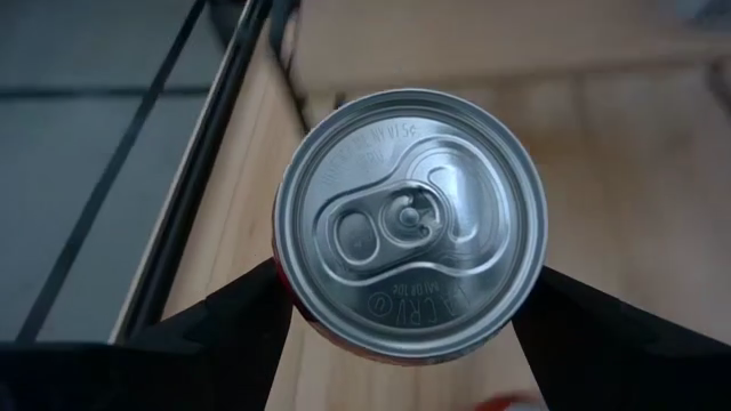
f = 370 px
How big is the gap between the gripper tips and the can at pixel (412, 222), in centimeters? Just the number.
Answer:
3.2
